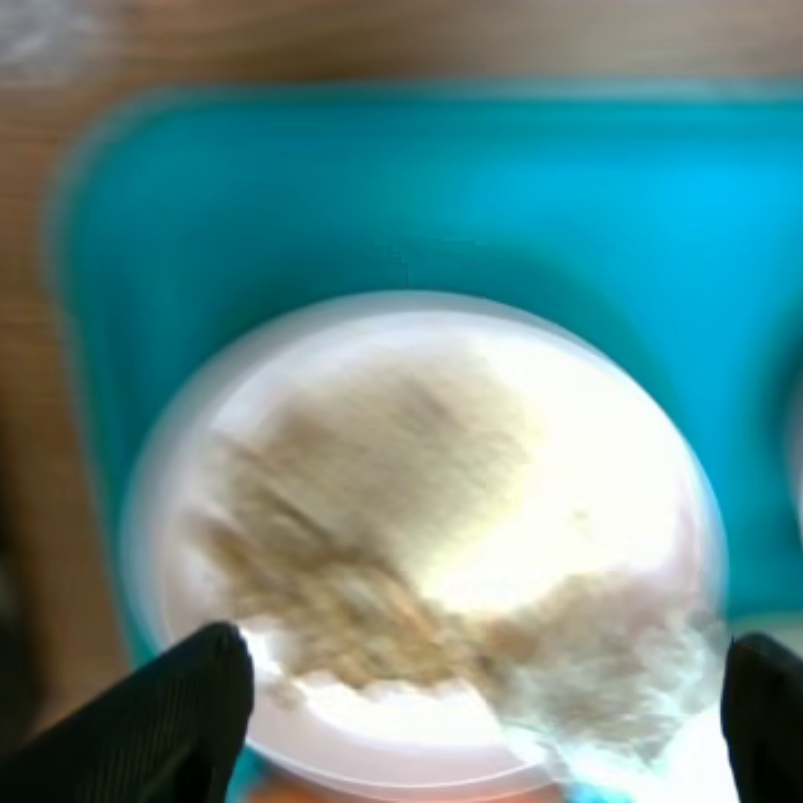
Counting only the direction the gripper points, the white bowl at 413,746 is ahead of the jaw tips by 11.7 cm.
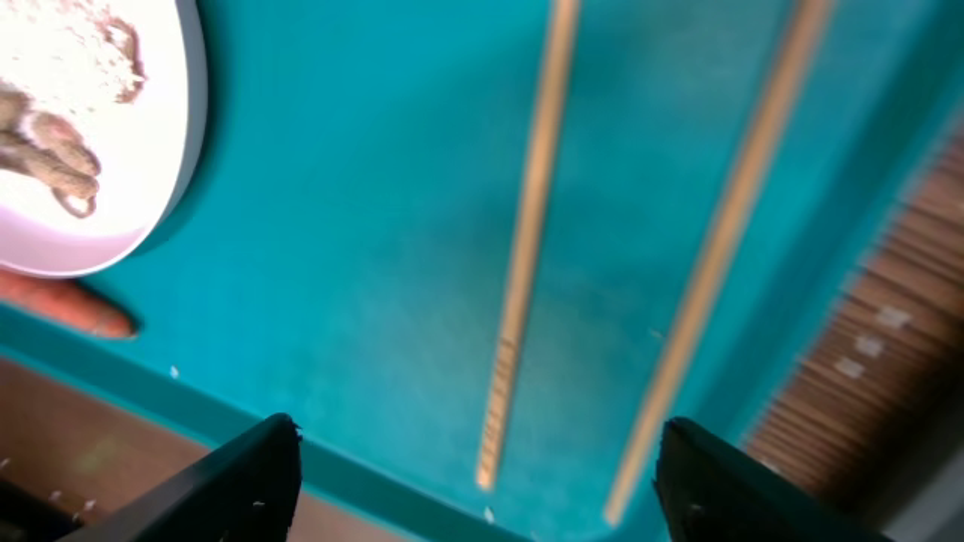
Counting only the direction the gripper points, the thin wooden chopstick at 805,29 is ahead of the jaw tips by 8.0 cm.
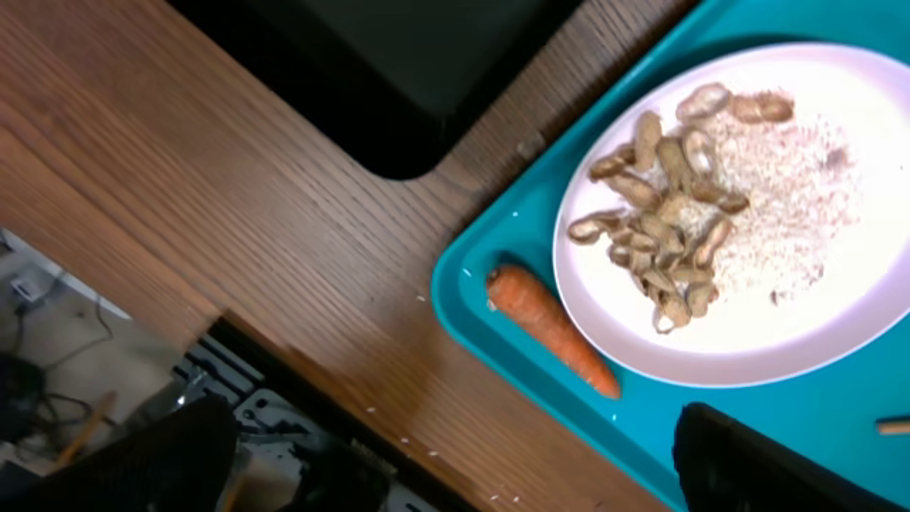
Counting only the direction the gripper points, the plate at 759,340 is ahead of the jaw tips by 14.9 cm.
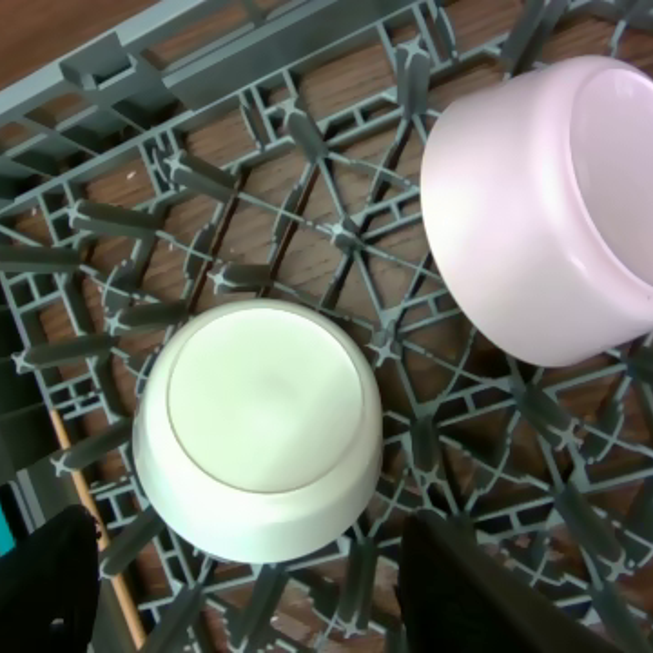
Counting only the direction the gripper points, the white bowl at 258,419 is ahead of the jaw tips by 12.7 cm.
